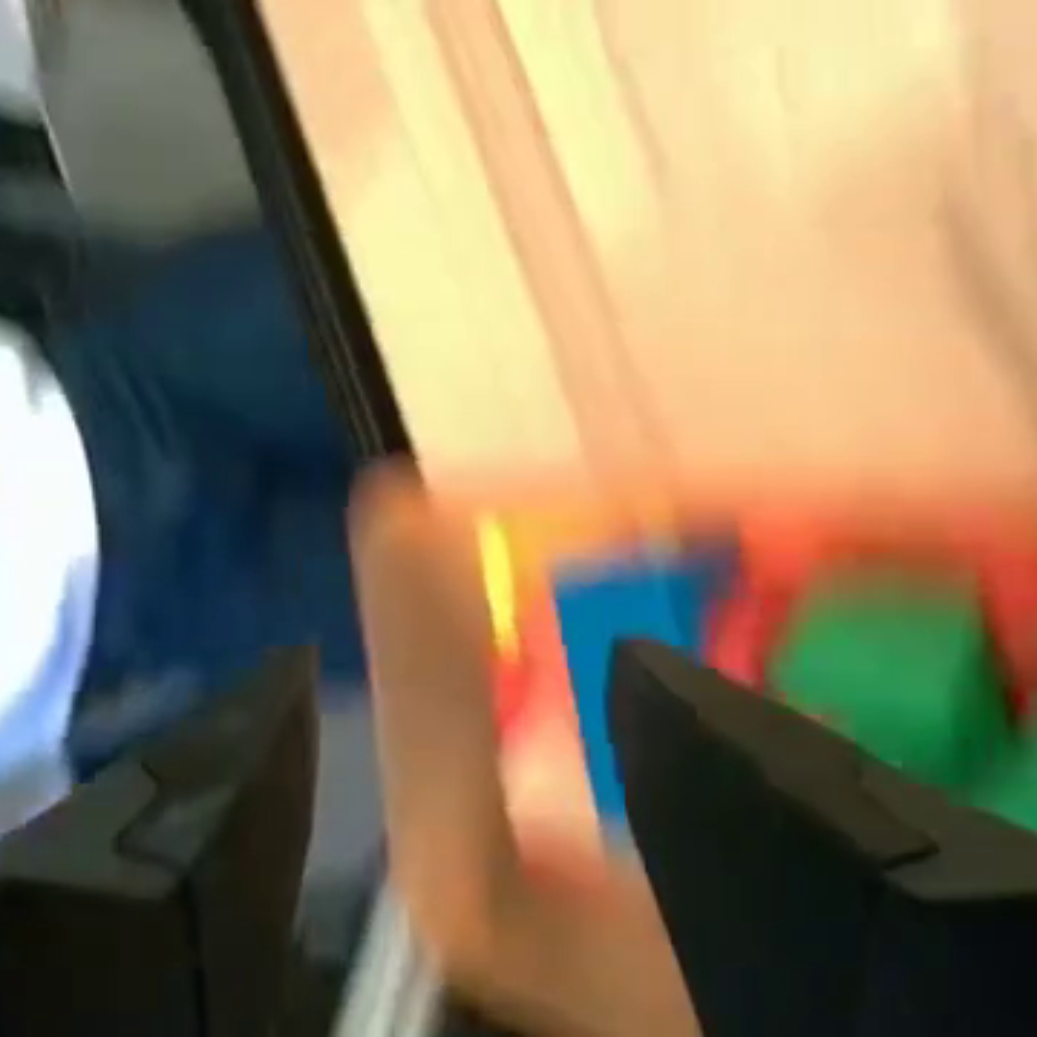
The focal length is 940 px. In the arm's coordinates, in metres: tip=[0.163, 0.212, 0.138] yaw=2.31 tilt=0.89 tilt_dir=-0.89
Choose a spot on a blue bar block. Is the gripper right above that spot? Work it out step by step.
Blue bar block: pixel (646, 600)
Going straight down, the gripper lands at: (966, 479)
Gap right in the image ≈ -0.030 m
Gap up in the image ≈ -0.019 m
Image right, in the arm's axes = (cos(yaw), sin(yaw)) = (cos(2.31), sin(2.31)) = (-0.674, 0.739)
Image up, in the arm's axes = (-sin(yaw), cos(yaw)) = (-0.739, -0.674)
Move = gap right * image right + gap up * image up = -0.030 * (-0.674, 0.739) + (-0.019) * (-0.739, -0.674) = (0.034, -0.009) m
Goal = tip + move = (0.163, 0.212) + (0.034, -0.009) = (0.197, 0.203) m
Distance to move = sqrt(0.034^2 + (-0.009)^2) = 0.035 m
Lined up (within 0.02 m)? 0.035 >= 0.02, so no
